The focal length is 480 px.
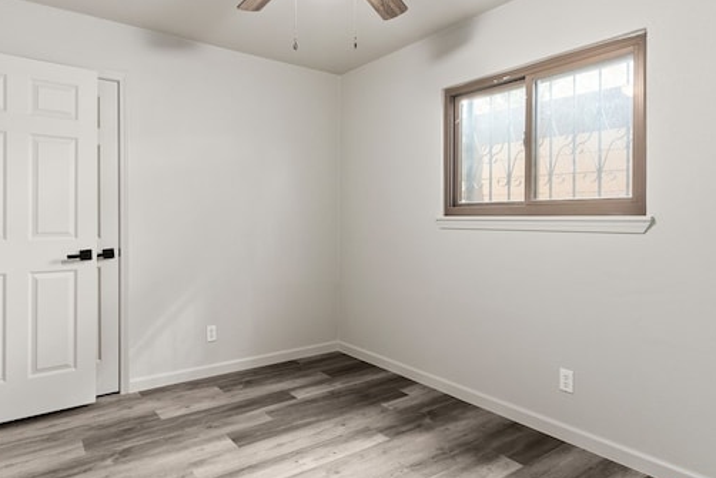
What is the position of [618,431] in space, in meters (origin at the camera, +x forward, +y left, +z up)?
(2.52, -1.28, -0.95)

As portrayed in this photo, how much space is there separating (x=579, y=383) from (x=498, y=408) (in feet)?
1.88

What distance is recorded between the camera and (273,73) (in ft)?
12.6

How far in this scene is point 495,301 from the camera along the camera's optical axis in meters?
3.06

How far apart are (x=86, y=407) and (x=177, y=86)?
2239mm

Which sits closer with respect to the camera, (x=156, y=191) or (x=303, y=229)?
(x=156, y=191)

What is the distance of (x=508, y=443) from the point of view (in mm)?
2682

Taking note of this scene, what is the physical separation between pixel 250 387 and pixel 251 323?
58cm

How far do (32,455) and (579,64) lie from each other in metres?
3.49

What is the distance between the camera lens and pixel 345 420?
9.55 ft

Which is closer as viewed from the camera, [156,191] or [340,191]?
[156,191]

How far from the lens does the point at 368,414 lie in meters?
3.00

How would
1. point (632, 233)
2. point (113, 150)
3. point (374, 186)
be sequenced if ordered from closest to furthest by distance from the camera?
point (632, 233), point (113, 150), point (374, 186)

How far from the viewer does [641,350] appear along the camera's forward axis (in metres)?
2.42

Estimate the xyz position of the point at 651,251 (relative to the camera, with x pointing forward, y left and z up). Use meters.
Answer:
(2.36, -1.36, -0.06)

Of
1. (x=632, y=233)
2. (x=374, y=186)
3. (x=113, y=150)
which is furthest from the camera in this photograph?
(x=374, y=186)

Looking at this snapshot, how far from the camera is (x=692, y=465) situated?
228 centimetres

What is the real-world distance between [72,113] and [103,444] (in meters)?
1.94

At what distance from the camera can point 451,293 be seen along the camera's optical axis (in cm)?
333

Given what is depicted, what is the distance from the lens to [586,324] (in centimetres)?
261

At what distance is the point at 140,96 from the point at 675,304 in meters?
3.32

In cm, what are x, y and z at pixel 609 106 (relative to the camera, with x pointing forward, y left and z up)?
(256, -129, 69)

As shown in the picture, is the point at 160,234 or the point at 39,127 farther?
the point at 160,234
